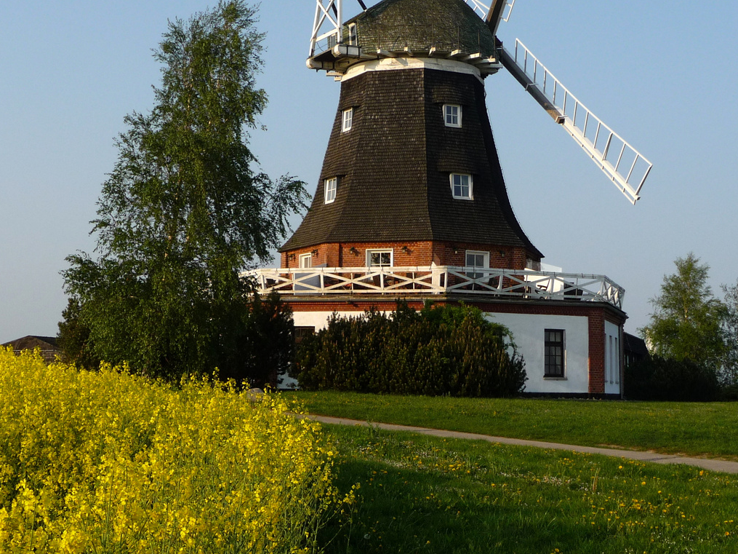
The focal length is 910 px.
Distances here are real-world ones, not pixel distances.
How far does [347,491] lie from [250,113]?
18.6m

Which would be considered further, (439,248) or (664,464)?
(439,248)

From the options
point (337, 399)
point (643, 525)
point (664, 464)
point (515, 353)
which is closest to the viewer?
point (643, 525)

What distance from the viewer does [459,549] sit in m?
8.67

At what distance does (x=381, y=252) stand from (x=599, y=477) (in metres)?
22.1

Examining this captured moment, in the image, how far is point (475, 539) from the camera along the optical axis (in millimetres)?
9059

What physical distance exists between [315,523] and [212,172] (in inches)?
731

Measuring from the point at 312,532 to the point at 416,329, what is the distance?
20.7m

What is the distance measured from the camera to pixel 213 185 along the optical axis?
26292mm

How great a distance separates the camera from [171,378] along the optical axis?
2650cm

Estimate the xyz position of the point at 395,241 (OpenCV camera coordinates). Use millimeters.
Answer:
(1003, -1345, 34139)

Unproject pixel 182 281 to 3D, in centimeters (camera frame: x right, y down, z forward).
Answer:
(-538, 13, 2597)

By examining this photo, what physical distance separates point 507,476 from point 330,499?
4069 millimetres

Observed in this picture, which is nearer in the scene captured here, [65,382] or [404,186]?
[65,382]

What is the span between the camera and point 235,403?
409 inches

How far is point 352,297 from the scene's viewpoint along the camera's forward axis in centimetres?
3231

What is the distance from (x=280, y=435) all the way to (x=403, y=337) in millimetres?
20186

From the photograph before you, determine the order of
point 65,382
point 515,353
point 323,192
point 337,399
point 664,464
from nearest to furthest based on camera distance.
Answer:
point 65,382 < point 664,464 < point 337,399 < point 515,353 < point 323,192

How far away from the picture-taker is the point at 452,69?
3617cm

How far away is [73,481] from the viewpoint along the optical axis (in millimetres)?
8618

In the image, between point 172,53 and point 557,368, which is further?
point 557,368

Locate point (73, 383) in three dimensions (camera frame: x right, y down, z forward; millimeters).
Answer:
(-4152, 1494, 12617)

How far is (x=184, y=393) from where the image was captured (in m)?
13.4
